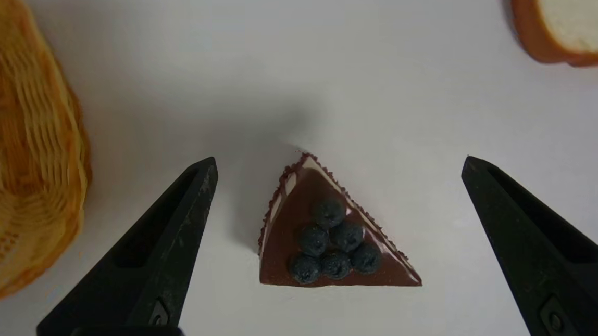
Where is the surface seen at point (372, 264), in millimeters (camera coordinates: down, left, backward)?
(50, -38, -171)

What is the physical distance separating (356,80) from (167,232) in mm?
160

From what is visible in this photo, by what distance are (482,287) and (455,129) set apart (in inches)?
4.48

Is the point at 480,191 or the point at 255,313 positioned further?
the point at 255,313

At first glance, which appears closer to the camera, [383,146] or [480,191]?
[480,191]

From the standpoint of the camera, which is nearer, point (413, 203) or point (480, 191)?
point (480, 191)

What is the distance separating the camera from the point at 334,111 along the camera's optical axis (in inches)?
8.38

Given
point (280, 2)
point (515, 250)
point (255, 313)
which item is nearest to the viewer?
point (515, 250)

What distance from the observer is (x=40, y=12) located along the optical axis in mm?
203

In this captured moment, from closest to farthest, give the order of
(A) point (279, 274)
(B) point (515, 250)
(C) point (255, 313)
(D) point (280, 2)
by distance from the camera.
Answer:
(B) point (515, 250), (A) point (279, 274), (D) point (280, 2), (C) point (255, 313)

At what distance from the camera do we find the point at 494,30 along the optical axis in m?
0.209

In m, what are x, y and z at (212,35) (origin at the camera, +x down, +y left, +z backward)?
(-0.080, 0.052, -0.206)

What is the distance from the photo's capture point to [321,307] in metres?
0.227

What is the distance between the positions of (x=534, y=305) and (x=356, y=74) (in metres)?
0.161

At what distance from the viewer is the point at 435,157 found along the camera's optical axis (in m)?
0.217

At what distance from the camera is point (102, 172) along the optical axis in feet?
0.702

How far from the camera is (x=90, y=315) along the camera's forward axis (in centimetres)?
6.4

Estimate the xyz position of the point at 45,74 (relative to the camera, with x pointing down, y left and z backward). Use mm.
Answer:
(-49, 134, -182)

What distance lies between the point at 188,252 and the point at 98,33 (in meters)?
0.176

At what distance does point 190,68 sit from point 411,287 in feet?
0.669

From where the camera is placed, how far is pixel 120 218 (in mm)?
217

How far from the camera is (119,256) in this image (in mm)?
79

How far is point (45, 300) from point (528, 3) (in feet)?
1.157
